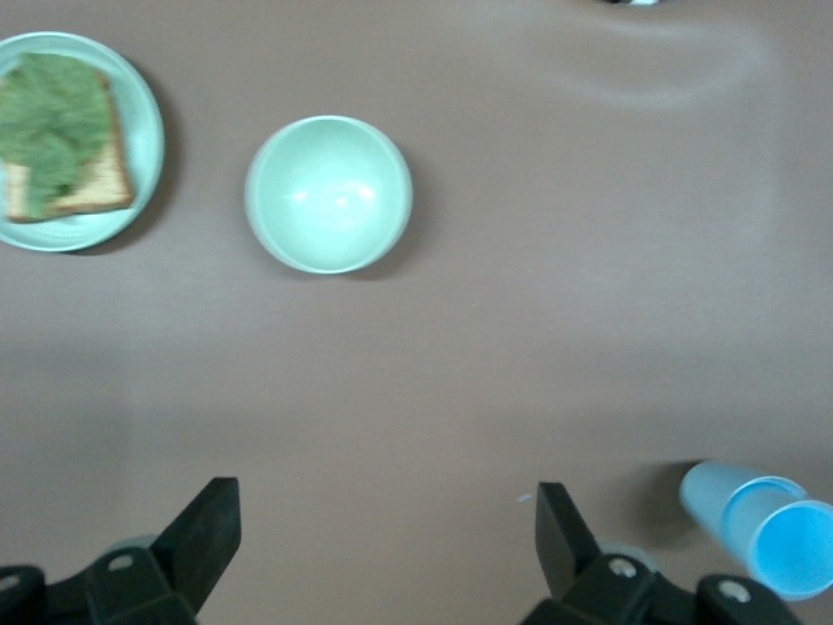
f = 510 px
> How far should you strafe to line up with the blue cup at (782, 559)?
right 30 cm
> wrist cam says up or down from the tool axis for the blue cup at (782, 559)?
down
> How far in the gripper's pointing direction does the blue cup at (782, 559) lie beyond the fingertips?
roughly 22 cm
